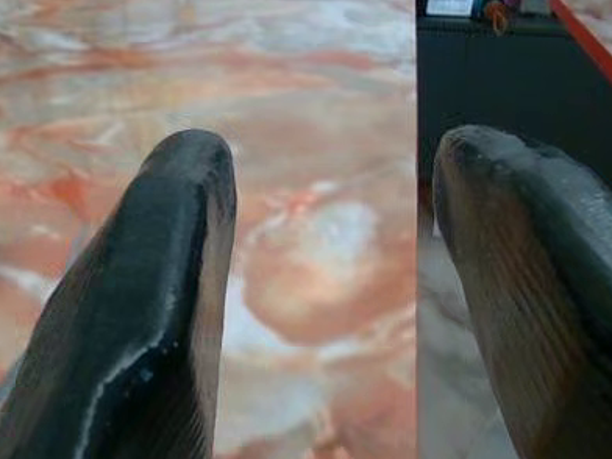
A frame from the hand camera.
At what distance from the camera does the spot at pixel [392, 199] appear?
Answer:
11.7 inches
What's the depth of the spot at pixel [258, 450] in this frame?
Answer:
6.9 inches
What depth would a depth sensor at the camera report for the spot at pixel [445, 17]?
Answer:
48.3 inches
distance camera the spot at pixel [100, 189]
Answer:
11.6 inches
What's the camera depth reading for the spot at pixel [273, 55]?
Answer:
19.2 inches
